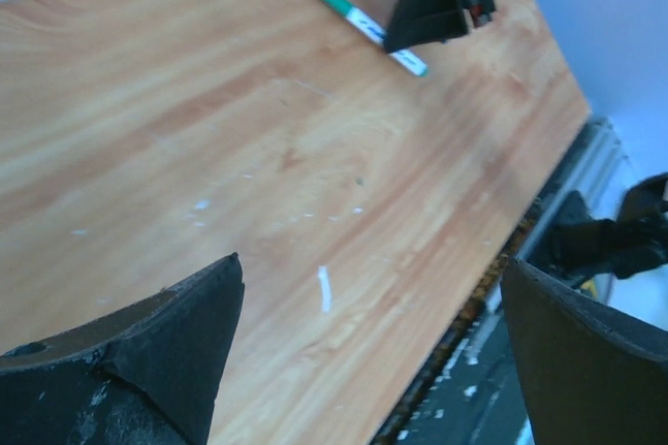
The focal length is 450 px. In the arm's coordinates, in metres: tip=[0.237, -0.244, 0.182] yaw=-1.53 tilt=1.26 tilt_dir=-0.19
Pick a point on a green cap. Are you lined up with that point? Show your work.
Green cap: at (337, 2)
Going straight down, the gripper lands at: (216, 305)
Error right in the picture ≈ 0.069 m
Error up in the picture ≈ 0.261 m
Picture right, in the arm's axes = (cos(yaw), sin(yaw)) = (cos(-1.53), sin(-1.53)) = (0.041, -0.999)
Picture up, in the arm's axes = (-sin(yaw), cos(yaw)) = (0.999, 0.041)
Move = error right × picture right + error up × picture up = 0.069 × (0.041, -0.999) + 0.261 × (0.999, 0.041) = (0.264, -0.058) m
New position = tip + move = (0.237, -0.244) + (0.264, -0.058) = (0.501, -0.302) m
Distance to move = √(0.264² + (-0.058)²) = 0.270 m
Lined up (within 0.02 m)? 0.270 ≥ 0.02, so no
